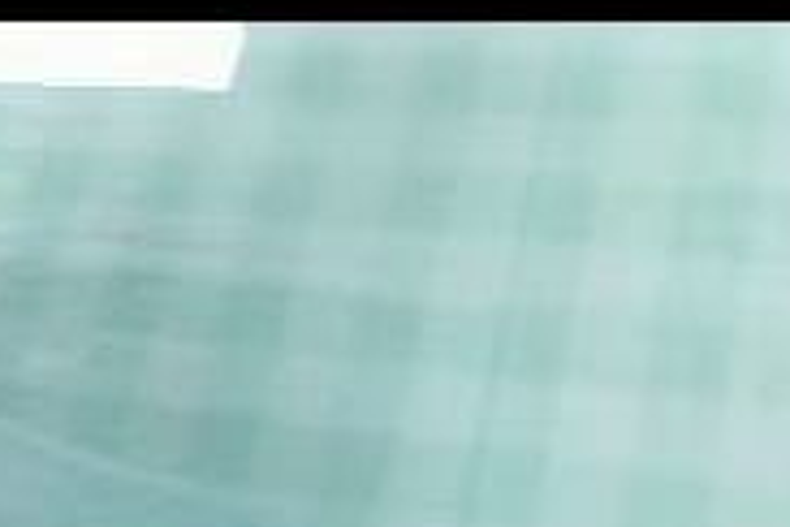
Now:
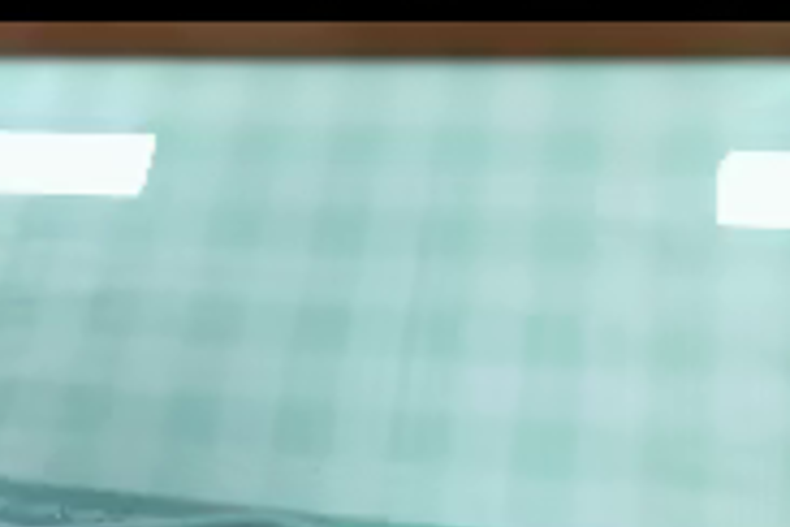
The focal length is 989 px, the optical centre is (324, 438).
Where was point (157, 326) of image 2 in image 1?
[189, 328]
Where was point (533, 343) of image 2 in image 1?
[656, 376]
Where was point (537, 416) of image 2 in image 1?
[656, 476]
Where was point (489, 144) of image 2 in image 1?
[614, 100]
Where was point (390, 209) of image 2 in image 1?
[480, 186]
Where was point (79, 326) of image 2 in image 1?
[99, 323]
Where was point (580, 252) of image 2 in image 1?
[727, 254]
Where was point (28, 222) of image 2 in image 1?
[44, 189]
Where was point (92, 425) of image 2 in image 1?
[111, 448]
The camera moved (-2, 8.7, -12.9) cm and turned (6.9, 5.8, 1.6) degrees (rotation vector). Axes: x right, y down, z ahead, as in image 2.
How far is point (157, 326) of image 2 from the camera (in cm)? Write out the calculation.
Same point in image 1: (189, 328)
Lens distortion: small
Without the rotation = (189, 328) rotated by (-6.9, -5.8, -1.6) degrees = (85, 452)
Disparity in y = 452 - 326 = 126 px
Pixels from centre = 452 - 438 = 14 px
Depth = (focal length * move down - pixels from centre * move ahead) / disparity = (989 * 8.7 - 14 * (-12.9)) / 126 = (8604.3 - (-180.6)) / 126 = 8784.9 / 126 = 69.7 cm
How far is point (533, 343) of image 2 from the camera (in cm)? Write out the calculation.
Same point in image 1: (656, 376)
Lens distortion: small
Without the rotation = (656, 376) rotated by (-6.9, -5.8, -1.6) degrees = (547, 488)
Disparity in y = 488 - 343 = 145 px
Pixels from centre = 488 - 438 = 50 px
Depth = (focal length * move down - pixels from centre * move ahead) / disparity = (989 * 8.7 - 50 * (-12.9)) / 145 = (8604.3 - (-645)) / 145 = 9249.3 / 145 = 63.8 cm
